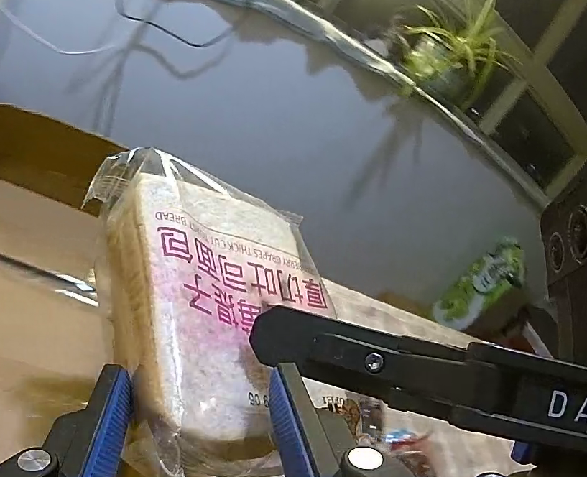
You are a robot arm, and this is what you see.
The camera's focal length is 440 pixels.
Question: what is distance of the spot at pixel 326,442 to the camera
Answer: It's about 8 centimeters away.

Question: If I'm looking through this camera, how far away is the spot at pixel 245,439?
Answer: I'd say 11 centimeters.

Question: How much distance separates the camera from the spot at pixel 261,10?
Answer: Maybe 62 centimeters.

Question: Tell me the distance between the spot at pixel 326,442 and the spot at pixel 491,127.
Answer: Estimated: 195 centimeters.

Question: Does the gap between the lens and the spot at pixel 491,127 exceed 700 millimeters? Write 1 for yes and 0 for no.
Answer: 1

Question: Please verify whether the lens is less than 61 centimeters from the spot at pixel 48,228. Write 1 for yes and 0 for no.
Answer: 1

